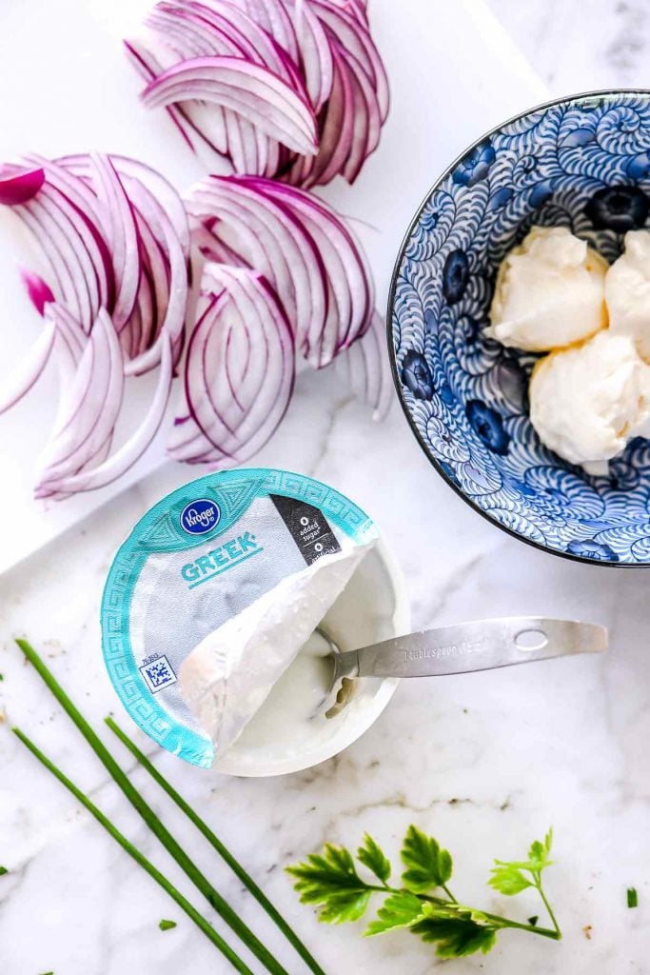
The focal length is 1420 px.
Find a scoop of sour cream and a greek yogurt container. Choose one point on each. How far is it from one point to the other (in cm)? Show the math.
Scoop of sour cream: at (549, 292), depth ≈ 45.0 cm
Greek yogurt container: at (247, 620), depth ≈ 43.0 cm
Gap across the image ≈ 13.8 cm
Depth gap = 45.0 - 43.0 = 2.0 cm
Distance = sqrt(gap across the image^2 + depth gap^2) = sqrt(13.8^2 + 2.0^2) = 13.9 cm
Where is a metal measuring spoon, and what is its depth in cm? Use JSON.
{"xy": [462, 649], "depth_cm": 39.8}
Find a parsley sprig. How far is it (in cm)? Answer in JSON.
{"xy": [419, 892], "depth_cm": 45.8}
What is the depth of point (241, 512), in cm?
44.2
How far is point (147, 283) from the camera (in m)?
0.462
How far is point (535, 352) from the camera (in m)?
0.474
